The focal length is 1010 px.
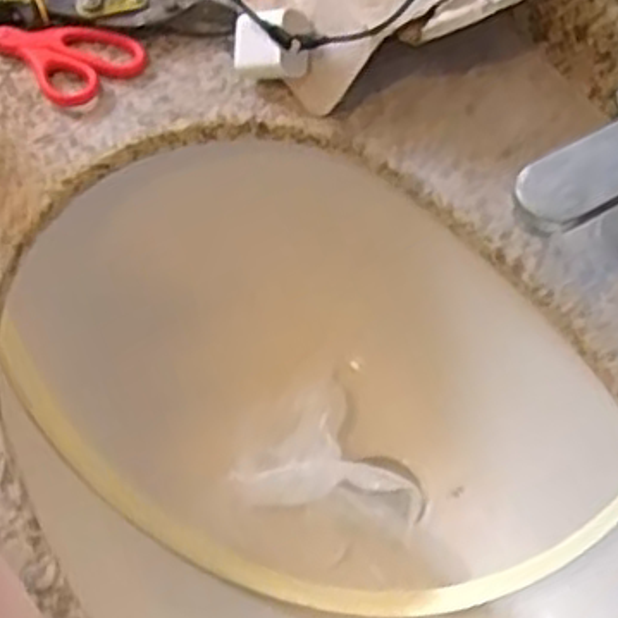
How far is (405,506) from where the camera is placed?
67.0 cm

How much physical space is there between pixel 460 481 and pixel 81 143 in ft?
1.182

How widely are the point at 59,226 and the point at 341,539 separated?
30.9 centimetres

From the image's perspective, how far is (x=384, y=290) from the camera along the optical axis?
76.3 centimetres

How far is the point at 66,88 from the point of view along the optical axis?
0.675 m

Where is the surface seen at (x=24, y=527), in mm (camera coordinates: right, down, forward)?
(-146, 112, 519)

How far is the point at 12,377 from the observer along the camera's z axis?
24.79 inches

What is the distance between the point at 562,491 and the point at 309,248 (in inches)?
9.91

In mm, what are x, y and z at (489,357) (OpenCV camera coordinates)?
(130, 34, 736)

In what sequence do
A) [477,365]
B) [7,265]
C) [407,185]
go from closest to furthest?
[7,265], [407,185], [477,365]

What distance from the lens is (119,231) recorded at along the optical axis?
761mm

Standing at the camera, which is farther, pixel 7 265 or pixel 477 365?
pixel 477 365

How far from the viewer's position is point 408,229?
29.31 inches

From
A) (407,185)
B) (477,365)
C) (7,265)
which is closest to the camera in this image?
(7,265)

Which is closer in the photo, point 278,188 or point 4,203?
point 4,203

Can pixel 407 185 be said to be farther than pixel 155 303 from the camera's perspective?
No

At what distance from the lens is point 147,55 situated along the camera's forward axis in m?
0.699

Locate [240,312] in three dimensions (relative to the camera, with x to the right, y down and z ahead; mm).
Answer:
(-53, 2, 779)

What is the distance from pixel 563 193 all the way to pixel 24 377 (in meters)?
0.347

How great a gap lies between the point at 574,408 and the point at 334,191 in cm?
23.0

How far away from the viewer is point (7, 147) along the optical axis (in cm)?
65.0

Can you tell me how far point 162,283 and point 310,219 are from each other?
12.5 cm

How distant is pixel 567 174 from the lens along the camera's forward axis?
0.509 meters
